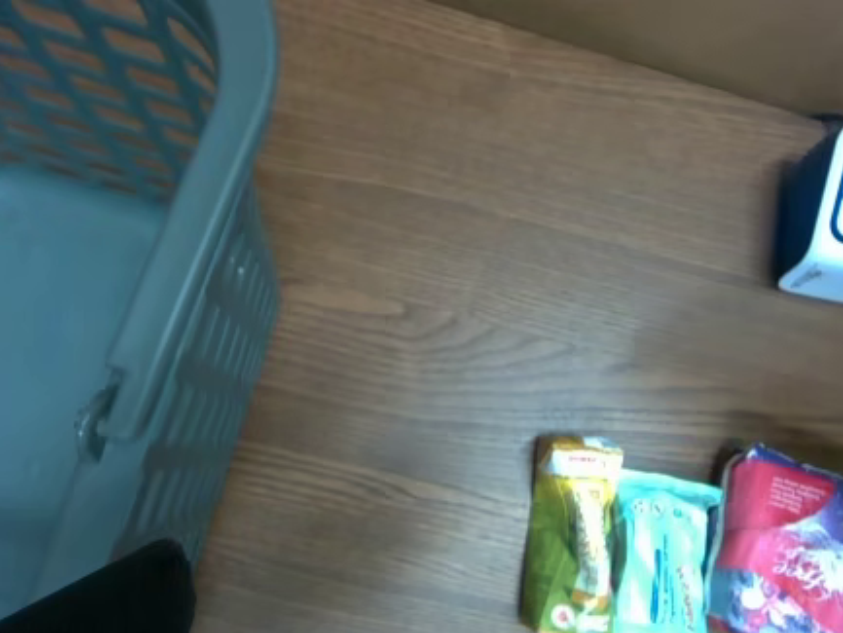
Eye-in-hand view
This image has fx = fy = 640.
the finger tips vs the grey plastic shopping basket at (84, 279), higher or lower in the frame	Lower.
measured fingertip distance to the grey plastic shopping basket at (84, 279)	0.445 m.
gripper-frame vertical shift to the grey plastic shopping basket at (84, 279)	0.070 m down.
